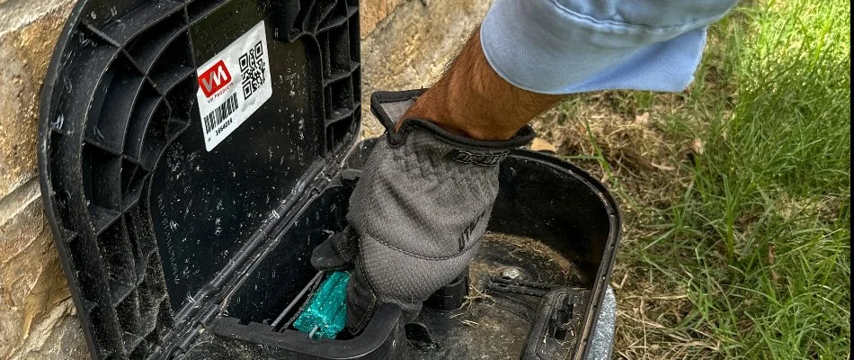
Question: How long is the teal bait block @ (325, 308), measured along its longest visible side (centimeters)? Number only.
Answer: 5.4

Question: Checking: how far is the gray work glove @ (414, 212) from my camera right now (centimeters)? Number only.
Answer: 84.2

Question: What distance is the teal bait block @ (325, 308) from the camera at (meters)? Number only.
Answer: 0.950

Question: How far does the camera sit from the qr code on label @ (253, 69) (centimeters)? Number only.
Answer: 88.6

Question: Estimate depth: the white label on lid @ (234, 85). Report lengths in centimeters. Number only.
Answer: 86.9

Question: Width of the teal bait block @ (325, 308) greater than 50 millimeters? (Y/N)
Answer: N

